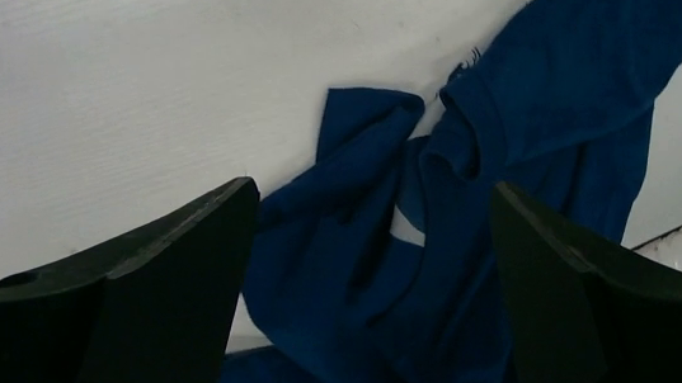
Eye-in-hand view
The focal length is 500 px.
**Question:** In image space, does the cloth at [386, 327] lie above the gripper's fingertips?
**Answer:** no

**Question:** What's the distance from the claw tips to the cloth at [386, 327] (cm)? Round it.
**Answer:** about 18 cm

